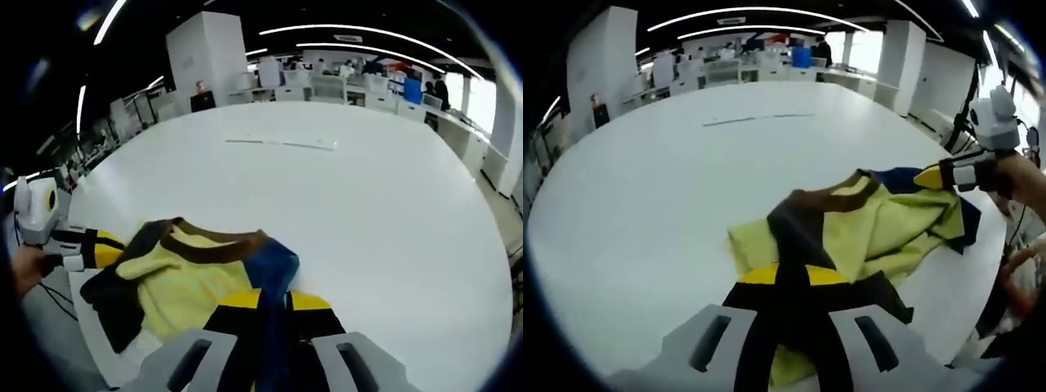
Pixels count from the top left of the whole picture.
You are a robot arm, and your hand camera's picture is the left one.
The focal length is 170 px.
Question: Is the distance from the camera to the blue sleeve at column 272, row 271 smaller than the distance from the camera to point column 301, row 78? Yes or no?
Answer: Yes.

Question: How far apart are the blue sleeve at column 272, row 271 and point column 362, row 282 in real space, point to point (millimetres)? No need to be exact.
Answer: 92

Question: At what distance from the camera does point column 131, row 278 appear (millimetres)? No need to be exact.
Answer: 143

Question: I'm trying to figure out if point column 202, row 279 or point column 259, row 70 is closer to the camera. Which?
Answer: point column 202, row 279

